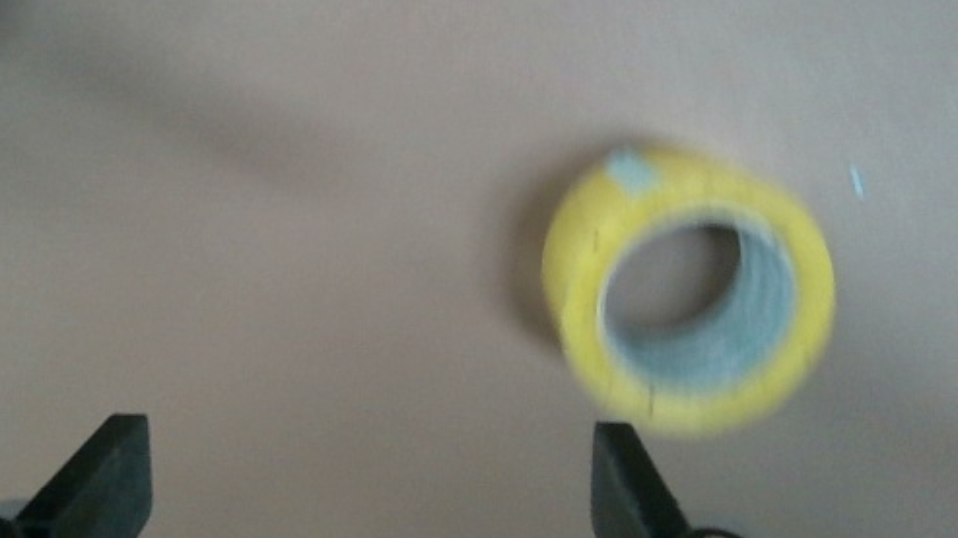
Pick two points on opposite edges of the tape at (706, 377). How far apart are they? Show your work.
Physical size ≈ 11.4 cm
Opposite edges: (545, 249), (827, 343)
Apparent size = √((827 − 545)² + (343 − 249)²) = 297 px
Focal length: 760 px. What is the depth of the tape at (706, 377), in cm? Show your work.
Distance from the camera = focal length × physical size / apparent size = 760 × 11.4 / 297 = 29.2 cm
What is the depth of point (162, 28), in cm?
31.5
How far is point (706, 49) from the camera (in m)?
0.315
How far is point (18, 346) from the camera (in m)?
0.348
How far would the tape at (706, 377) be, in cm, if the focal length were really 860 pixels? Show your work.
Distance from the camera = focal length × physical size / apparent size = 860 × 11.4 / 297 = 33.0 cm
